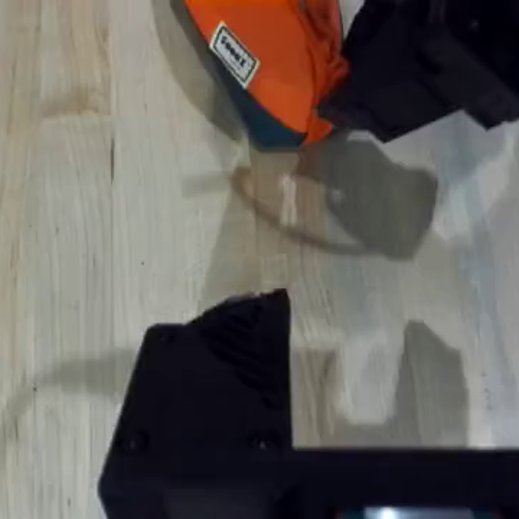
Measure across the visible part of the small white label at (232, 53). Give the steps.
Physical size ~ 3.7 cm
Edge pixels: (214, 34), (253, 76)
Size in the image = sqrt((253 - 214)**2 + (76 - 34)**2) = 57 px
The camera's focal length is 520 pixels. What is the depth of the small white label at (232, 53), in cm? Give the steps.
Depth = focal length * physical size / size in the image = 520 * 3.7 / 57 = 33.8 cm
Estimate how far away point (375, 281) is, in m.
0.345
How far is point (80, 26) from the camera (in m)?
0.366
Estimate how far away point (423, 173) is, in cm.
36.8
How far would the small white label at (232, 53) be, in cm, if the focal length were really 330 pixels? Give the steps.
Depth = focal length * physical size / size in the image = 330 * 3.7 / 57 = 21.4 cm
